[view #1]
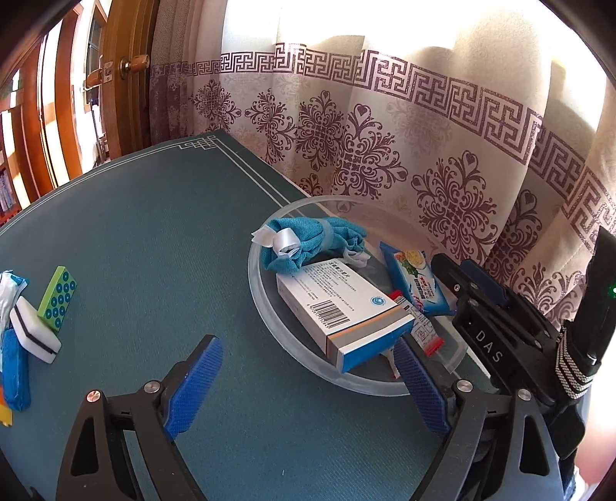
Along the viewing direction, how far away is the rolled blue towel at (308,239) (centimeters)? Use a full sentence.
The photo places the rolled blue towel at (308,239) at a depth of 19.4 cm.
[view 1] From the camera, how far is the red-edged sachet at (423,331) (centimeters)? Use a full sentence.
Measured from the camera, the red-edged sachet at (423,331) is 18.1 cm away.
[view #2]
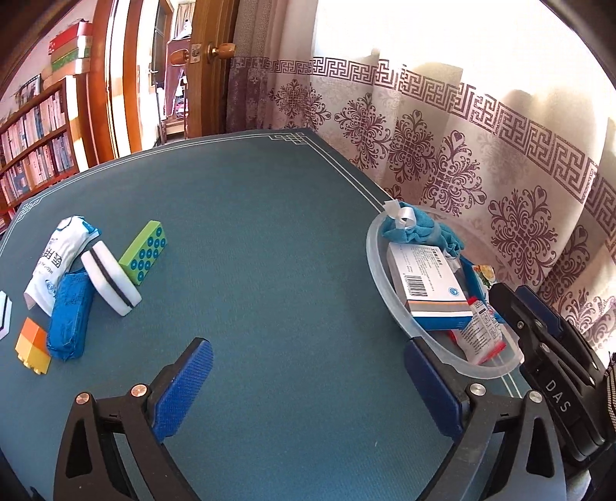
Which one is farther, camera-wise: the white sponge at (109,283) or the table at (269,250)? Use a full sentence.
Comparing how far the white sponge at (109,283) and the table at (269,250) are from the camera, the farther is the table.
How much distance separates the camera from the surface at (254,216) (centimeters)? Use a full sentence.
The distance from the camera to the surface at (254,216) is 26.6 cm.
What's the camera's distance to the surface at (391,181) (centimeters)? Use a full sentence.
Measured from the camera, the surface at (391,181) is 42.6 cm away.
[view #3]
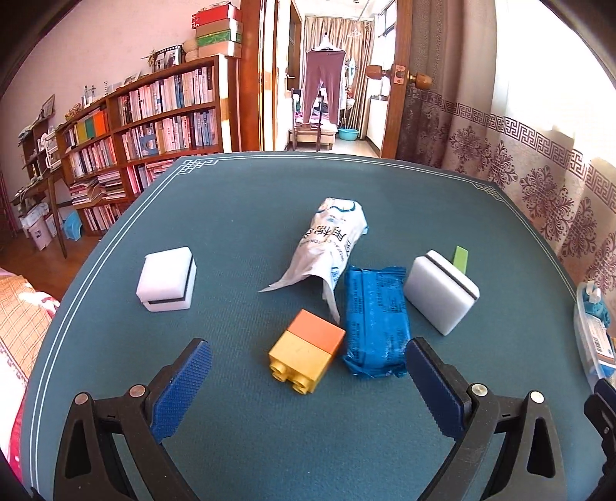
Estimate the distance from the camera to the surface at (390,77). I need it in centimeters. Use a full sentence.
The surface at (390,77) sits 44.2 cm from the camera.
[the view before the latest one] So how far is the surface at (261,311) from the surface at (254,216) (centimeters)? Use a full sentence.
The straight-line distance between the surface at (261,311) and the surface at (254,216) is 12.5 cm.
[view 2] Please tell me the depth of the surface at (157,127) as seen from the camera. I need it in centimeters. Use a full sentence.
In camera coordinates, the surface at (157,127) has a depth of 208.8 cm.
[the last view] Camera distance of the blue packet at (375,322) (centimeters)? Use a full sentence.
The z-distance from the camera to the blue packet at (375,322) is 15.6 cm.
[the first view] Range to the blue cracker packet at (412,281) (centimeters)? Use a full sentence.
The depth of the blue cracker packet at (412,281) is 22.2 cm.
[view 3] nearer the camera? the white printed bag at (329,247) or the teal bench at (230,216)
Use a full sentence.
The white printed bag at (329,247) and the teal bench at (230,216) differ in depth, and the closer of them is the white printed bag.
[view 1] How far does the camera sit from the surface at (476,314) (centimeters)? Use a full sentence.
The distance from the camera to the surface at (476,314) is 10.2 cm.
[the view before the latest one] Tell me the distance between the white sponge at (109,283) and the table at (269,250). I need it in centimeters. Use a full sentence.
The vector from the white sponge at (109,283) to the table at (269,250) has a length of 15.4 cm.
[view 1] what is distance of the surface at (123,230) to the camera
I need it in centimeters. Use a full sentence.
The distance between the camera and the surface at (123,230) comes out to 22.1 cm.
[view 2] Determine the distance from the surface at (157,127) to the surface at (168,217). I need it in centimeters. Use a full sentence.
A string stretched from the surface at (157,127) to the surface at (168,217) would measure 306.4 cm.
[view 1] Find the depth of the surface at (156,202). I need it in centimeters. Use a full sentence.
The distance between the camera and the surface at (156,202) comes out to 26.2 cm.
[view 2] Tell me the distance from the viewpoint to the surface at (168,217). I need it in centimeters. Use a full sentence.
From the lens, the surface at (168,217) is about 24.4 cm away.
